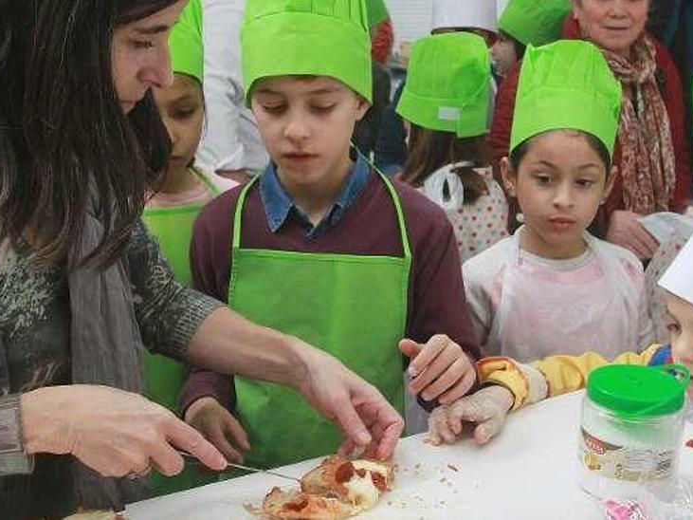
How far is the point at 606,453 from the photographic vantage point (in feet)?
3.26

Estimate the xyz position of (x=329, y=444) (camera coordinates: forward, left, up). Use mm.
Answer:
(1447, 26, -285)

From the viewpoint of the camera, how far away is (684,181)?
233 centimetres

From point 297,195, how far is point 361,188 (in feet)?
0.35

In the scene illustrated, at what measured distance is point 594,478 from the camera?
1.02 m

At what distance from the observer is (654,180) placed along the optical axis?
2.23 meters

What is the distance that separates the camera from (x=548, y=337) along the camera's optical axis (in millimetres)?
1736

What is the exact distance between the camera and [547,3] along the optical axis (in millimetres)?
2744

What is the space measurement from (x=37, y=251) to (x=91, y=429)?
0.21m

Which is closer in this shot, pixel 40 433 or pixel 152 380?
pixel 40 433

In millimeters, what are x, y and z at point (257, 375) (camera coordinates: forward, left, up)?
(1201, 114, -148)

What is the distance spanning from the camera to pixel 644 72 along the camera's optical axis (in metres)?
2.26

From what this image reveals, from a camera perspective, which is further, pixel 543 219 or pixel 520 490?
pixel 543 219

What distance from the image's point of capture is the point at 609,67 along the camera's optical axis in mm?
1976

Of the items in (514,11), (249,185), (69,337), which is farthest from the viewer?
(514,11)

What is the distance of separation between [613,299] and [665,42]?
126cm

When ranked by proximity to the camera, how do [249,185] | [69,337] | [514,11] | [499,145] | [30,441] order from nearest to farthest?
1. [30,441]
2. [69,337]
3. [249,185]
4. [499,145]
5. [514,11]

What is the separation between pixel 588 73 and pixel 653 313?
470mm

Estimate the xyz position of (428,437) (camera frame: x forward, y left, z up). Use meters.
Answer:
(1.18, -0.10, -0.22)

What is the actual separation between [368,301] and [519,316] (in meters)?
0.40

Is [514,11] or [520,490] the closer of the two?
[520,490]

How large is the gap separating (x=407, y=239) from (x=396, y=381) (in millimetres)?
229

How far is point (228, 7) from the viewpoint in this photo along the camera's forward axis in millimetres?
2489
